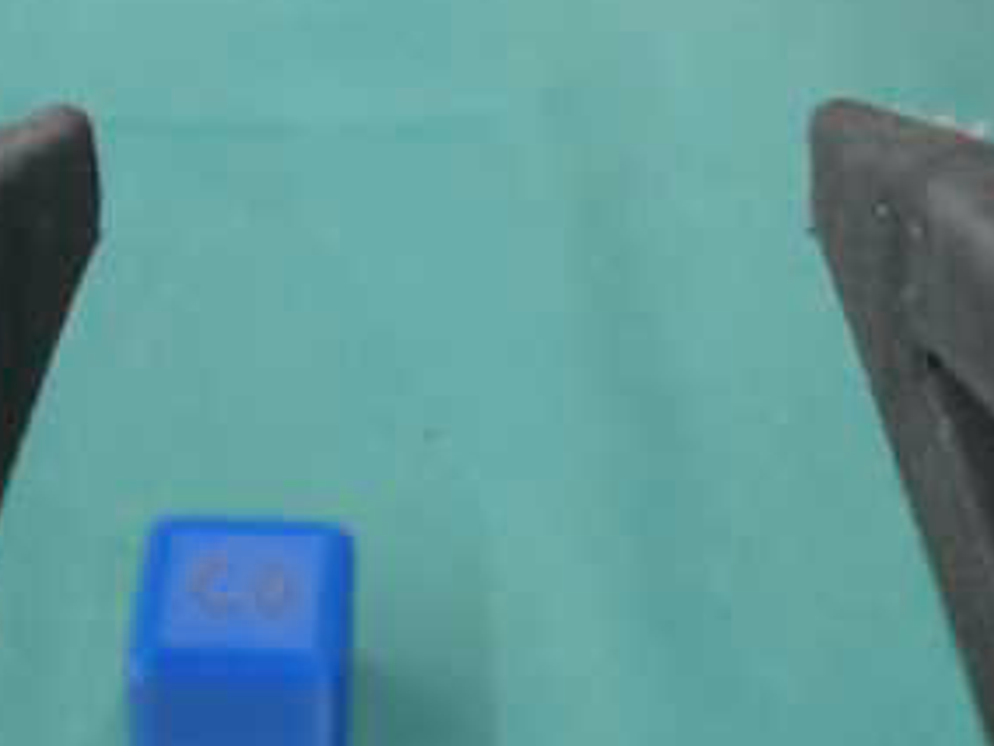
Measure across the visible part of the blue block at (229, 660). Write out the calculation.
Physical size ~ 3.9 cm
Opposite edges: (131, 660), (348, 660)
Size in pixels = 348 - 131 = 217 px
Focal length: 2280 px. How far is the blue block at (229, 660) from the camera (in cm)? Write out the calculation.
Depth = focal length * physical size / size in pixels = 2280 * 3.9 / 217 = 41.0 cm
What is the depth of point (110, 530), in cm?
47.2
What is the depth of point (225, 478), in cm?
48.6
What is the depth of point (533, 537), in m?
0.480
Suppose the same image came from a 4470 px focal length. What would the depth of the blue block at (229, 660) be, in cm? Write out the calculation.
Depth = focal length * physical size / size in pixels = 4470 * 3.9 / 217 = 80.3 cm
